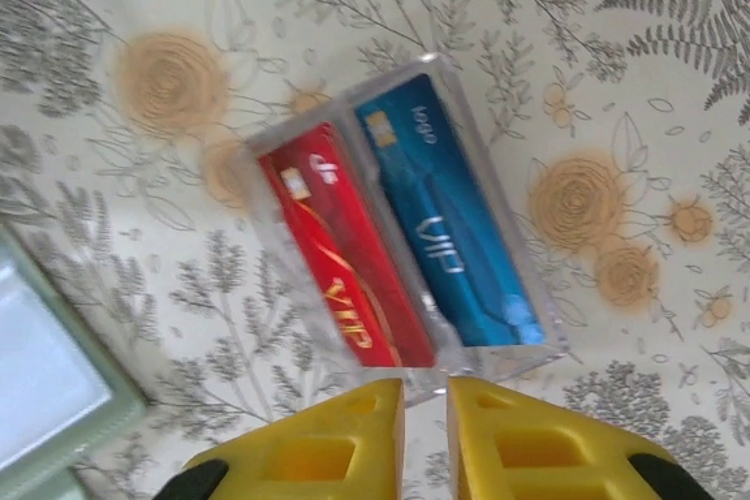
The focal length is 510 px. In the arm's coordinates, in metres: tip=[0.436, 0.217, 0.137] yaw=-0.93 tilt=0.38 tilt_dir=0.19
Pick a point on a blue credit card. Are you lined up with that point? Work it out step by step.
Blue credit card: pixel (438, 202)
Spot straight below the gripper: (384, 294)
Error right in the picture ≈ 0.018 m
Error up in the picture ≈ 0.030 m
Picture right, in the arm's axes = (cos(yaw), sin(yaw)) = (cos(-0.93), sin(-0.93)) = (0.598, -0.802)
Picture up, in the arm's axes = (-sin(yaw), cos(yaw)) = (0.802, 0.598)
Move = error right · picture right + error up · picture up = 0.018 · (0.598, -0.802) + 0.030 · (0.802, 0.598) = (0.035, 0.004) m
Goal = tip + move = (0.436, 0.217) + (0.035, 0.004) = (0.471, 0.221) m
Distance to move = √(0.035² + 0.004²) = 0.035 m
Lined up (within 0.02 m)? 0.035 ≥ 0.02, so no
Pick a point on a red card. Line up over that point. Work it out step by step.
Red card: pixel (307, 169)
Spot straight below the gripper: (384, 294)
Error right in the picture ≈ -0.024 m
Error up in the picture ≈ 0.042 m
Picture right, in the arm's axes = (cos(yaw), sin(yaw)) = (cos(-0.93), sin(-0.93)) = (0.598, -0.802)
Picture up, in the arm's axes = (-sin(yaw), cos(yaw)) = (0.802, 0.598)
Move = error right · picture right + error up · picture up = -0.024 · (0.598, -0.802) + 0.042 · (0.802, 0.598) = (0.019, 0.044) m
Goal = tip + move = (0.436, 0.217) + (0.019, 0.044) = (0.455, 0.261) m
Distance to move = √(0.019² + 0.044²) = 0.048 m
Already lined up (within 0.02 m)? 0.048 ≥ 0.02, so no
